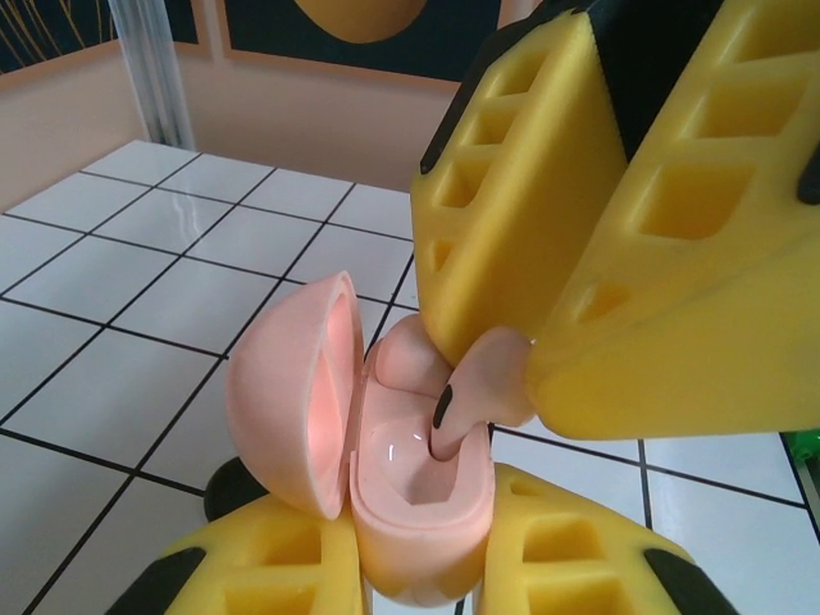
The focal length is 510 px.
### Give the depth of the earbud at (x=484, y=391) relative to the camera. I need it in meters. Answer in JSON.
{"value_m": 0.075}

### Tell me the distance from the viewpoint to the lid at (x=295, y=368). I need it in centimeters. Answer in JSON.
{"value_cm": 7.1}

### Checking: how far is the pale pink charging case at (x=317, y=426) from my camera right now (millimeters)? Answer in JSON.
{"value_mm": 74}

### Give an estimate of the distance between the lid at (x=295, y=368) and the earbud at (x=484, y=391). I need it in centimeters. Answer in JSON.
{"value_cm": 2.8}

